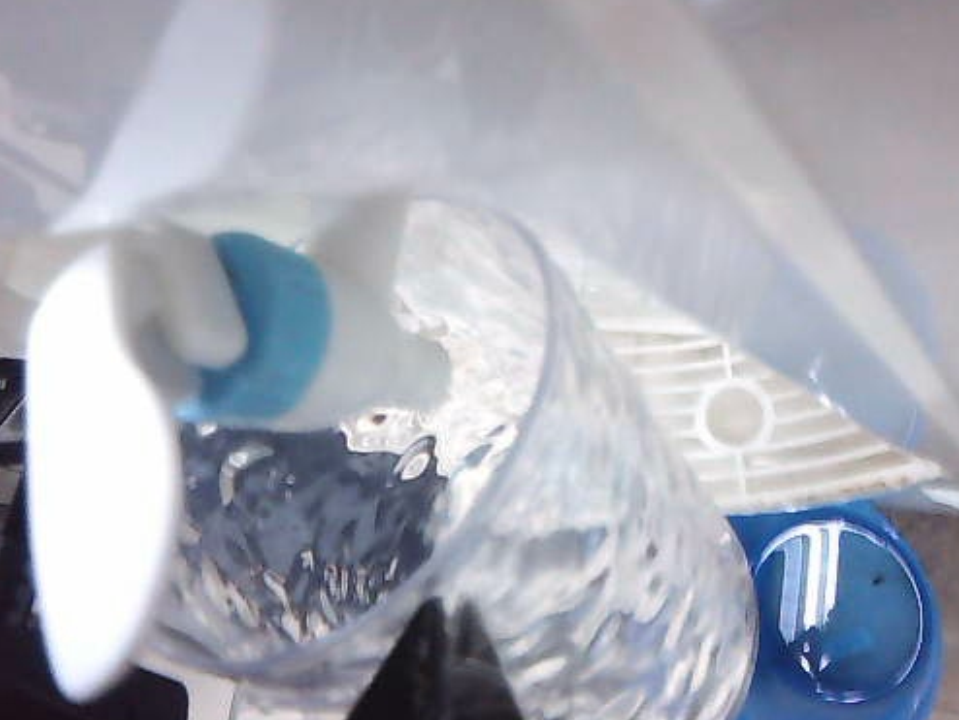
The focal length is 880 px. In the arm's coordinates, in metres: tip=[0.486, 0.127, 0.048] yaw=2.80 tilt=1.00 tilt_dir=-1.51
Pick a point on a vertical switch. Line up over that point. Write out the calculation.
Vertical switch: pixel (96, 484)
Where the gripper would land: (650, 603)
Offset right in the picture ≈ -0.014 m
Offset up in the picture ≈ 0.011 m
Picture right, in the arm's axes = (cos(yaw), sin(yaw)) = (cos(2.80), sin(2.80)) = (-0.942, 0.335)
Picture up, in the arm's axes = (-sin(yaw), cos(yaw)) = (-0.335, -0.942)
Move = offset right · picture right + offset up · picture up = -0.014 · (-0.942, 0.335) + 0.011 · (-0.335, -0.942) = (0.010, -0.015) m
Goal = tip + move = (0.486, 0.127) + (0.010, -0.015) = (0.496, 0.112) m
Length of the move = √(0.010² + (-0.015)²) = 0.018 m
Lined up to begin with (within 0.02 m)? 0.018 < 0.02, so yes
